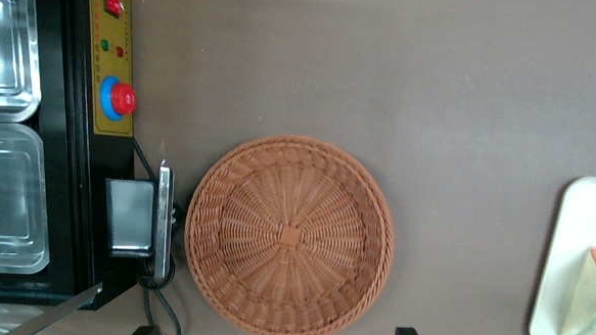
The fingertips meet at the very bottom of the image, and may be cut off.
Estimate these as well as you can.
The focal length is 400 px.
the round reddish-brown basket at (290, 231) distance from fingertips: 16.8 inches
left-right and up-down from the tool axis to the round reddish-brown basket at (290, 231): left 0.6 inches, down 2.2 inches
